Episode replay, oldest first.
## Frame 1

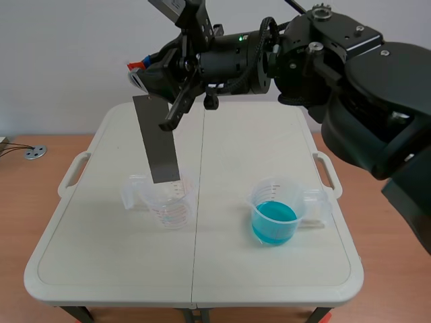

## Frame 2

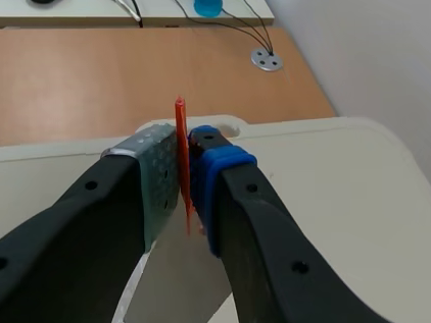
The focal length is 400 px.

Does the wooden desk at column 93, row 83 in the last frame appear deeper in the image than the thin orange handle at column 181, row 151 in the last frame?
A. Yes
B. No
A
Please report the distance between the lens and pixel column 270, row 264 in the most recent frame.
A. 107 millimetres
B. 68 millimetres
B
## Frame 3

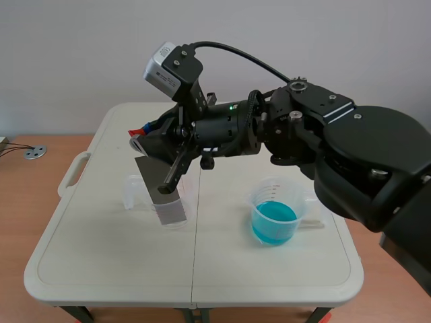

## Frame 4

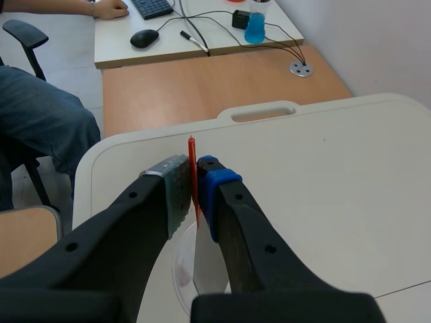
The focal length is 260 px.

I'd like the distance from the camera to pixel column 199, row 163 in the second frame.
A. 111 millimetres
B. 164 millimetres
A
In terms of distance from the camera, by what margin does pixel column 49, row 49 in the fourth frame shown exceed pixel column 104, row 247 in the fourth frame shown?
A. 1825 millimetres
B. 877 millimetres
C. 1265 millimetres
A
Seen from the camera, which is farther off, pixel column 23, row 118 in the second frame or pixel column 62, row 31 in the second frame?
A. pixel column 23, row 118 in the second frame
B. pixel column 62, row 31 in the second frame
B
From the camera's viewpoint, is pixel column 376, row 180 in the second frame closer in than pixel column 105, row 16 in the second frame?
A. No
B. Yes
B
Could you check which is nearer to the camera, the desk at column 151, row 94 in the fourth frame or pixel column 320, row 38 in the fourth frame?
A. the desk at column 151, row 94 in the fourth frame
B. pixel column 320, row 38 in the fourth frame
A
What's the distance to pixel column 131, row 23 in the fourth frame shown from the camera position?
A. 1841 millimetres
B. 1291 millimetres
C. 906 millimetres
C
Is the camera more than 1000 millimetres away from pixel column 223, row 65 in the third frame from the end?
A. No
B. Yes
A
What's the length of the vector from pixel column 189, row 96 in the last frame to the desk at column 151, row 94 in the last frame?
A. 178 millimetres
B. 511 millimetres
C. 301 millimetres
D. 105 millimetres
D
